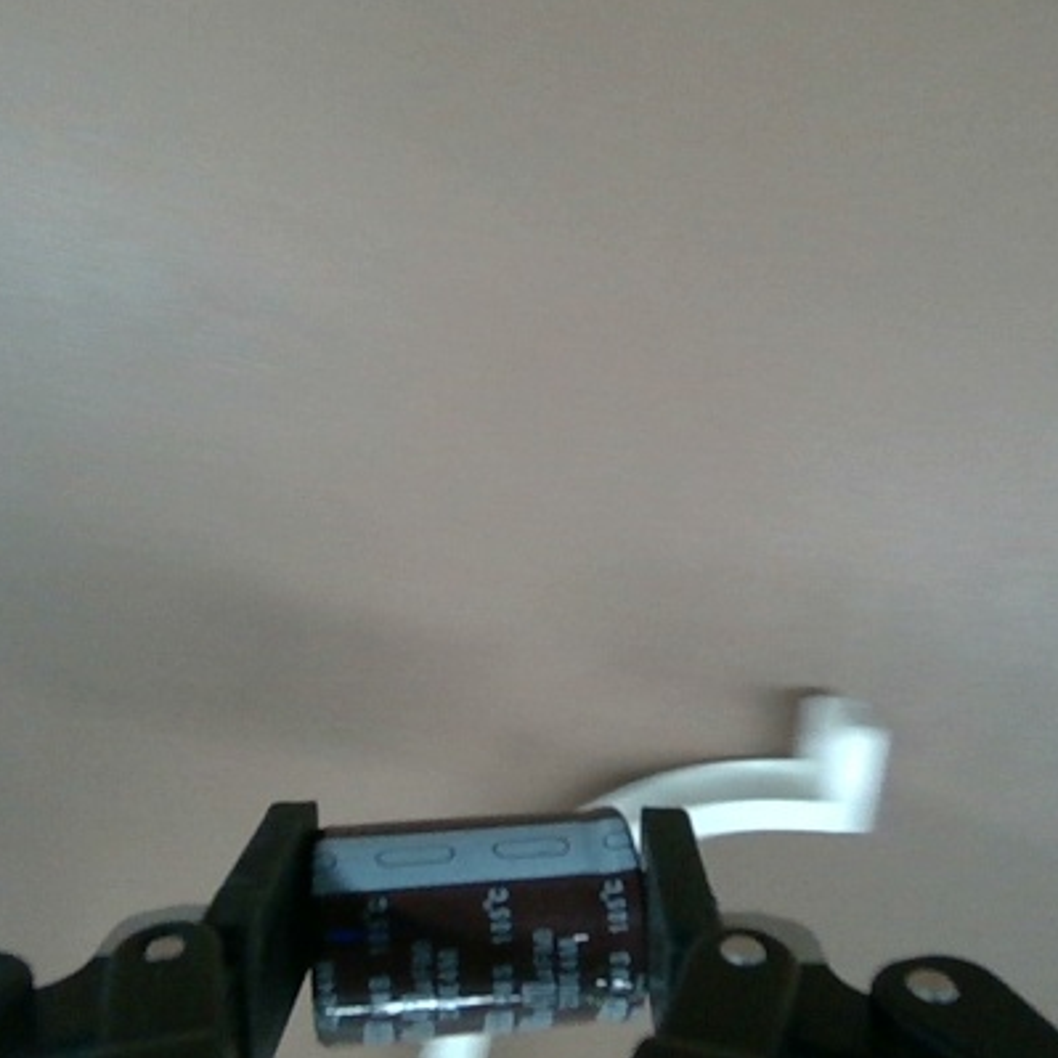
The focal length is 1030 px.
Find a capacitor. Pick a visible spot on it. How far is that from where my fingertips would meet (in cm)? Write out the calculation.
Where the fingertips would meet: at (476, 895), depth ~ 16.4 cm
Capacitor: at (499, 926), depth ~ 13.8 cm
Forward = object depth - fingertip depth = 13.8 - 16.4 = -2.6 cm
Right of the fingertips ~ 0.5 cm
Down from the fingertips ~ -0.6 cm
Straight-line distance = sqrt(forward**2 + right**2 + down**2) = sqrt((-2.6)**2 + 0.5**2 + (-0.6)**2) = 2.7 cm
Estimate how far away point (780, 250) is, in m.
0.251
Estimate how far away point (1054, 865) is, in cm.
25.5
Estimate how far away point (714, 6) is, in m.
0.250
